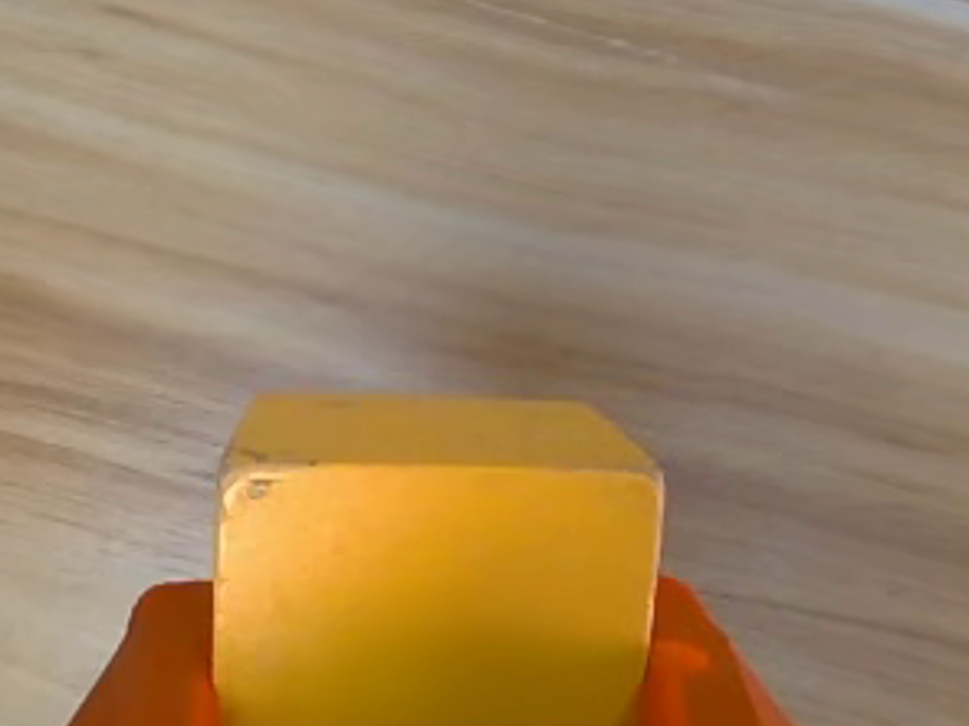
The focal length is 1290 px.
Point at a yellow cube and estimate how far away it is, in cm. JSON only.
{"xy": [438, 566], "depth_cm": 12.0}
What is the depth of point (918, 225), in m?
0.244
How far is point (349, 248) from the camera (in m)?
0.259
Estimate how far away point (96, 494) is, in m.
0.275
